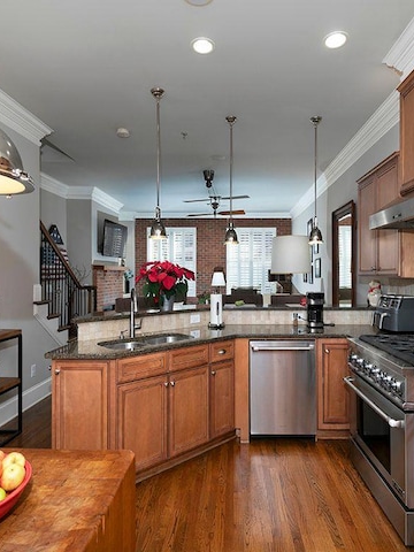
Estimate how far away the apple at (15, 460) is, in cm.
107.5
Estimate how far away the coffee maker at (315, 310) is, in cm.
366.4
